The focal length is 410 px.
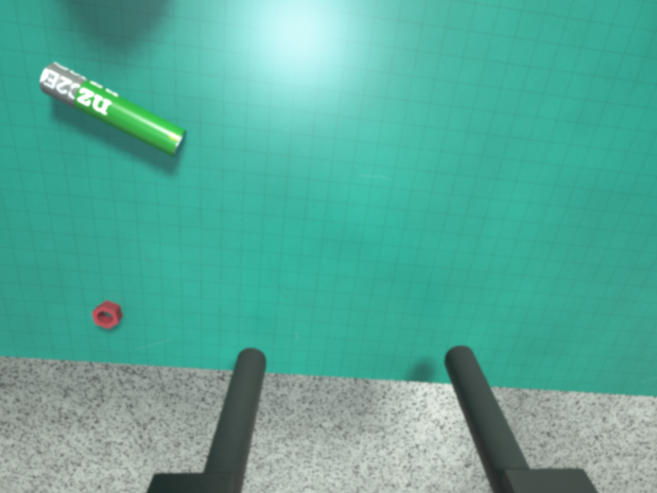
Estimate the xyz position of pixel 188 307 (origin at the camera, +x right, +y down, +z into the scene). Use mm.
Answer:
(-60, 26, 175)

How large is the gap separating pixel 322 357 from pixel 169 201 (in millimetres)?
96

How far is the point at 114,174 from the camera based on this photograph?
5.91 inches

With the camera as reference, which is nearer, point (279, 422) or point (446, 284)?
point (446, 284)

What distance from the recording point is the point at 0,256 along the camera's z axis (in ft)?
0.529

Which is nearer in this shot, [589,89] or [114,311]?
[589,89]

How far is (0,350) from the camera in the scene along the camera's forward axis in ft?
0.588

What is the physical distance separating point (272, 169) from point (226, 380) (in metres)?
0.981

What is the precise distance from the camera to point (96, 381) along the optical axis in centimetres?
101.2

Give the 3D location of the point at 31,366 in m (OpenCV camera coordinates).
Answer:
(-0.718, 0.290, 0.985)

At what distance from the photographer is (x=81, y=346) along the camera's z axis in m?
0.180

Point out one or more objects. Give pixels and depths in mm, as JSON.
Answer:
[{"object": "nut", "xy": [105, 319], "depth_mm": 172}, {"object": "battery", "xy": [111, 109], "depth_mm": 131}]

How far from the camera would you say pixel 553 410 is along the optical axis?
112.7cm

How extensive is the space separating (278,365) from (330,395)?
3.086ft

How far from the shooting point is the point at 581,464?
1225 mm

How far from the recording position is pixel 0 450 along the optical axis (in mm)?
1092

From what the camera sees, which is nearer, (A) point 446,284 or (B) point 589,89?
(B) point 589,89

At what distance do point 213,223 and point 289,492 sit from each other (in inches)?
50.92
